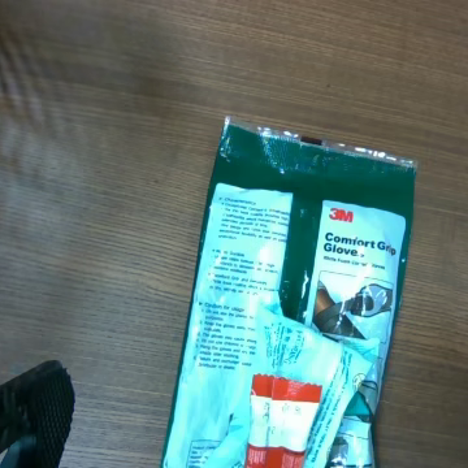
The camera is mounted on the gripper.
Prompt: Side offset from my fingertips to the green glove package at 300,268? Use a full sentence.
Response: To be in line with the green glove package at 300,268, the fingertips should slide 0.5 centimeters to the right.

Prompt: How deep is the green glove package at 300,268 relative to the fingertips, in the gripper's pointing direction? Use a full sentence.
Response: For the fingertips to be even with the green glove package at 300,268, the arm must advance 15.9 centimeters.

